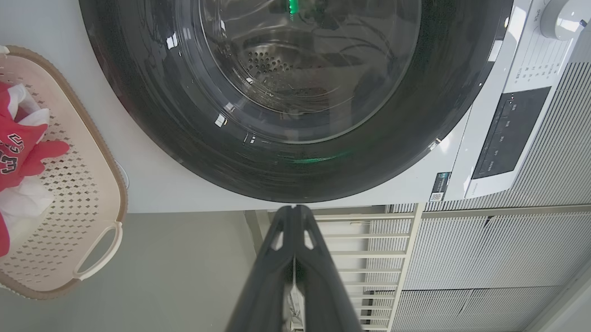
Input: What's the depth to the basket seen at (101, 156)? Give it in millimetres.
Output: 433
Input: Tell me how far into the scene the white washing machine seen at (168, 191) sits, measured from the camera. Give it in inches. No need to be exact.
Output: 20
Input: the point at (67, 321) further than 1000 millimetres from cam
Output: no
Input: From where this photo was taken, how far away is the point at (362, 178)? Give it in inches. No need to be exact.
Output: 16
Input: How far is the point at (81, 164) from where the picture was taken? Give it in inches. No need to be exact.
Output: 17
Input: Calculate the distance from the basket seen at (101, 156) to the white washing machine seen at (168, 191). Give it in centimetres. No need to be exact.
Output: 12
